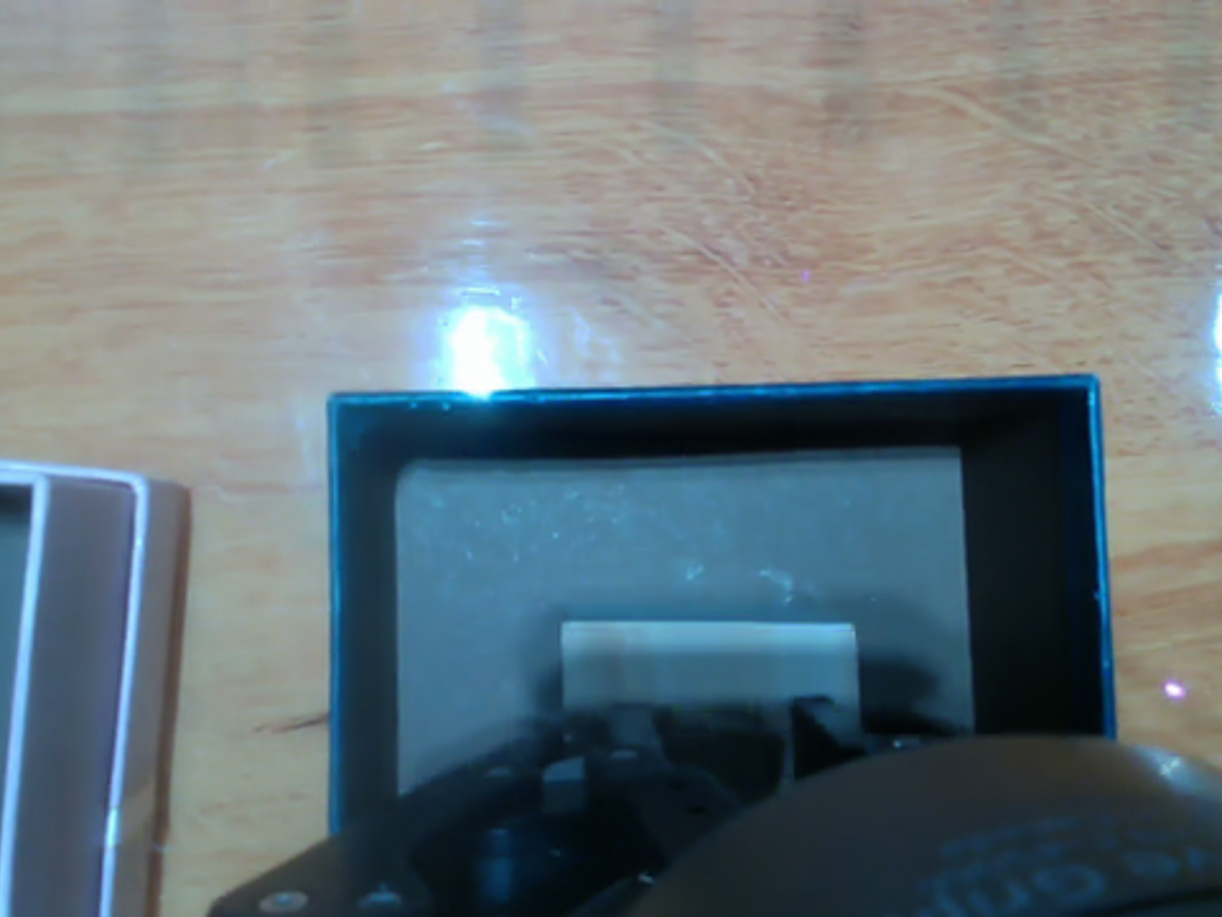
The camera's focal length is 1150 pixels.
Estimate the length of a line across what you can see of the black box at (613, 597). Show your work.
Physical span ≈ 14.7 cm
Opposite edges: (334, 611), (1105, 574)
Apparent span = √((1105 − 334)² + (611 − 574)²) = 772 px
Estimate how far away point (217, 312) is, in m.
0.297
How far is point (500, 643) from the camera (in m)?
0.286
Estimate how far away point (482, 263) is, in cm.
29.8
